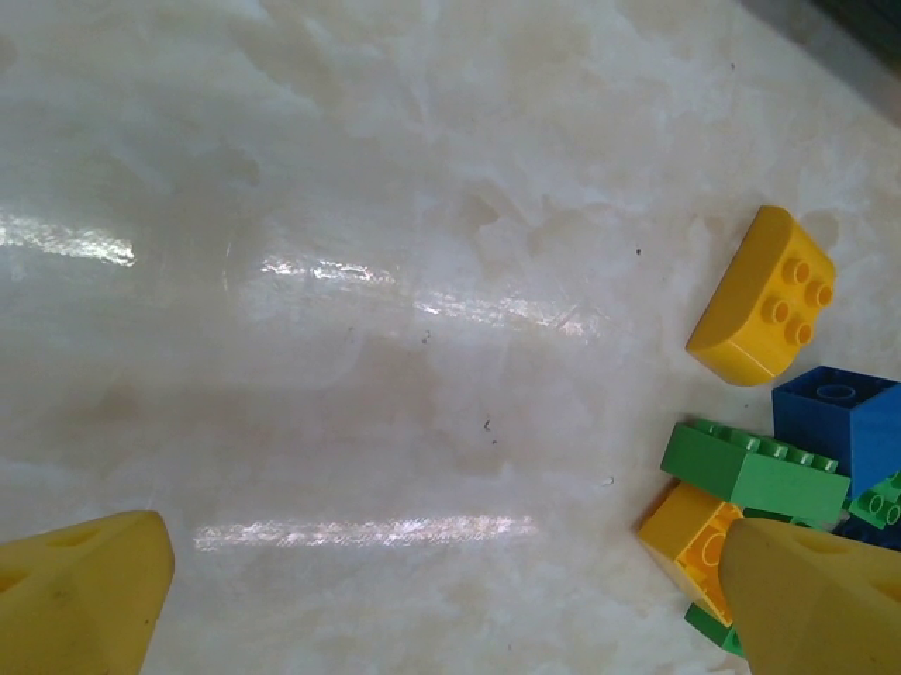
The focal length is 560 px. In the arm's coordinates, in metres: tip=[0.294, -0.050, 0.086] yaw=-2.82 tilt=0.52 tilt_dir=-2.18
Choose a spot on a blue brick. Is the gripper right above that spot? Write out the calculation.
Blue brick: at (836, 414)
Where the gripper would land: (339, 425)
Gap right in the image: about 0.183 m
Gap up in the image: about -0.010 m
Image right, in the arm's axes = (cos(yaw), sin(yaw)) = (cos(-2.82), sin(-2.82)) = (-0.949, -0.316)
Image up, in the arm's axes = (-sin(yaw), cos(yaw)) = (0.316, -0.949)
Move = gap right * image right + gap up * image up = 0.183 * (-0.949, -0.316) + (-0.010) * (0.316, -0.949) = (-0.177, -0.048) m
Target = tip + move = (0.294, -0.050) + (-0.177, -0.048) = (0.117, -0.098) m
Length of the move = sqrt((-0.177)^2 + (-0.048)^2) = 0.183 m
Lined up (within 0.02 m)? 0.183 >= 0.02, so no
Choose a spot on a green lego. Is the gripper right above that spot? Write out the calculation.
Green lego: at (724, 636)
Where the gripper would land: (339, 425)
Gap right in the image: about 0.149 m
Gap up in the image: about -0.101 m
Image right, in the arm's axes = (cos(yaw), sin(yaw)) = (cos(-2.82), sin(-2.82)) = (-0.949, -0.316)
Image up, in the arm's axes = (-sin(yaw), cos(yaw)) = (0.316, -0.949)
Move = gap right * image right + gap up * image up = 0.149 * (-0.949, -0.316) + (-0.101) * (0.316, -0.949) = (-0.173, 0.049) m
Target = tip + move = (0.294, -0.050) + (-0.173, 0.049) = (0.121, -0.001) m
Length of the move = sqrt((-0.173)^2 + 0.049^2) = 0.180 m
Lined up (within 0.02 m)? 0.180 >= 0.02, so no
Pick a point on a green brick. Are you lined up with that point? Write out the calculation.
Green brick: at (755, 471)
Where the gripper would land: (339, 425)
Gap right in the image: about 0.134 m
Gap up in the image: about -0.024 m
Image right, in the arm's axes = (cos(yaw), sin(yaw)) = (cos(-2.82), sin(-2.82)) = (-0.949, -0.316)
Image up, in the arm's axes = (-sin(yaw), cos(yaw)) = (0.316, -0.949)
Move = gap right * image right + gap up * image up = 0.134 * (-0.949, -0.316) + (-0.024) * (0.316, -0.949) = (-0.135, -0.020) m
Target = tip + move = (0.294, -0.050) + (-0.135, -0.020) = (0.159, -0.070) m
Length of the move = sqrt((-0.135)^2 + (-0.020)^2) = 0.136 m
Lined up (within 0.02 m)? 0.136 >= 0.02, so no
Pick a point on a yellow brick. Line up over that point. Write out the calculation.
Yellow brick: at (777, 284)
Where the gripper would land: (339, 425)
Gap right in the image: about 0.151 m
Gap up in the image: about 0.039 m
Image right, in the arm's axes = (cos(yaw), sin(yaw)) = (cos(-2.82), sin(-2.82)) = (-0.949, -0.316)
Image up, in the arm's axes = (-sin(yaw), cos(yaw)) = (0.316, -0.949)
Move = gap right * image right + gap up * image up = 0.151 * (-0.949, -0.316) + 0.039 * (0.316, -0.949) = (-0.131, -0.085) m
Target = tip + move = (0.294, -0.050) + (-0.131, -0.085) = (0.163, -0.135) m
Length of the move = sqrt((-0.131)^2 + (-0.085)^2) = 0.156 m
Already lined up (within 0.02 m)? 0.156 >= 0.02, so no
